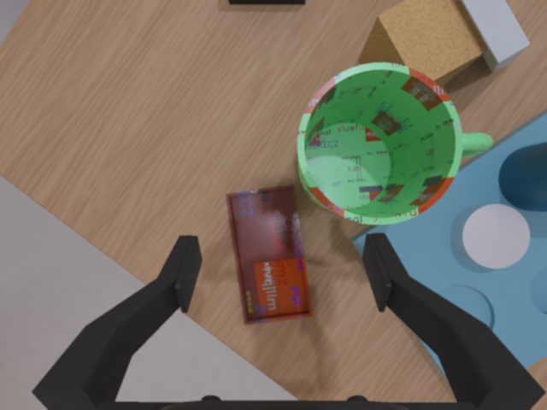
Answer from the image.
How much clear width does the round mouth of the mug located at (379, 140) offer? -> 3.1 inches
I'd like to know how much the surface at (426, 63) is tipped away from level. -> 0°
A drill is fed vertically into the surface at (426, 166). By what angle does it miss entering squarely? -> 89°
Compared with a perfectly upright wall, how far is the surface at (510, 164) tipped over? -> 0°
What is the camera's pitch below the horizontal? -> 86°
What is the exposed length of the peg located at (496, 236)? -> 0.7 inches
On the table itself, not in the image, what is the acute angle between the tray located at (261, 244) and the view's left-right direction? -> 82°
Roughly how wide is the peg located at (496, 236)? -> 1.9 inches
